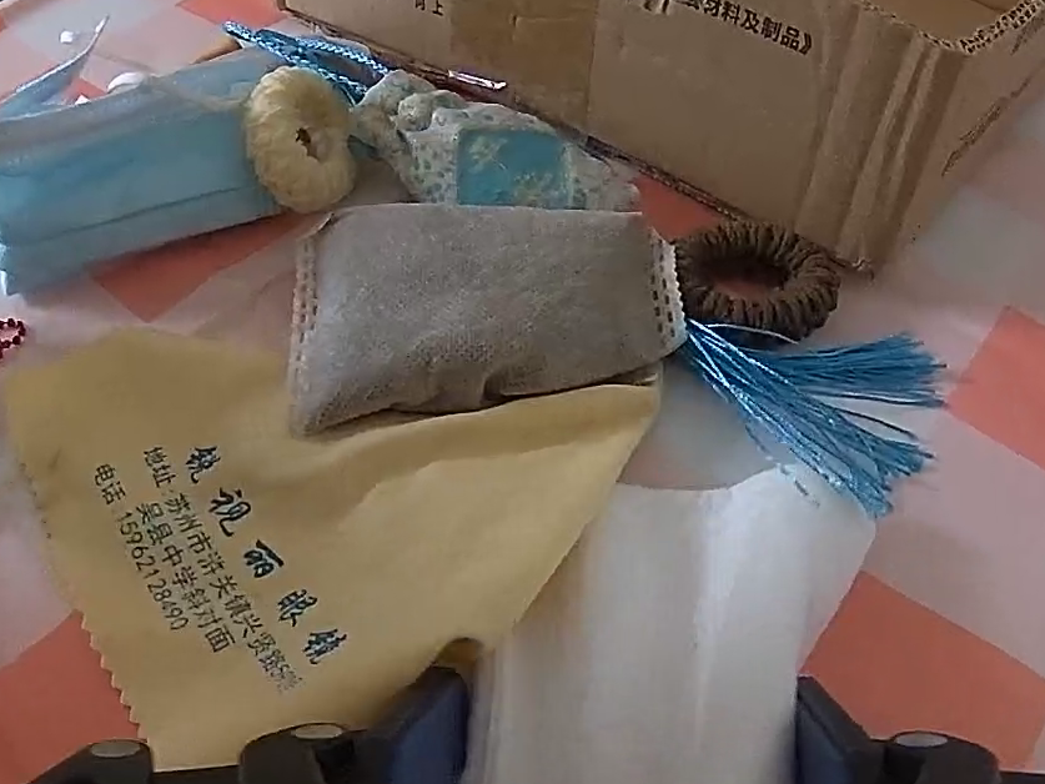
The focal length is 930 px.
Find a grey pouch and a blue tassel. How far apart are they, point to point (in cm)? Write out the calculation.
Grey pouch: at (422, 308), depth ≈ 19.6 cm
Blue tassel: at (783, 393), depth ≈ 21.3 cm
Offset in the image plane ≈ 8.2 cm
Depth offset = 21.3 - 19.6 = 1.7 cm
Distance = √(offset in the image plane² + depth offset²) = √(8.2² + 1.7²) = 8.4 cm
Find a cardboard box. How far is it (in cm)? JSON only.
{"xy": [797, 15], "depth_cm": 19.8}
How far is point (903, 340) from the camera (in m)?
0.233
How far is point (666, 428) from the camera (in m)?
0.206
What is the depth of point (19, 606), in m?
0.157
